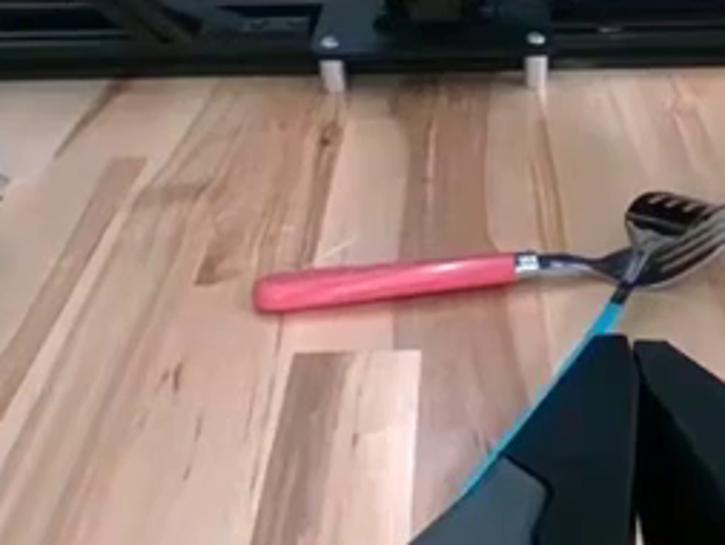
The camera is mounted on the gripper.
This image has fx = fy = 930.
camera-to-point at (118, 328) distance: 14.1 inches
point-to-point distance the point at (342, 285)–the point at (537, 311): 2.8 inches
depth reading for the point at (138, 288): 14.8 inches
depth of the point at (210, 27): 20.2 inches
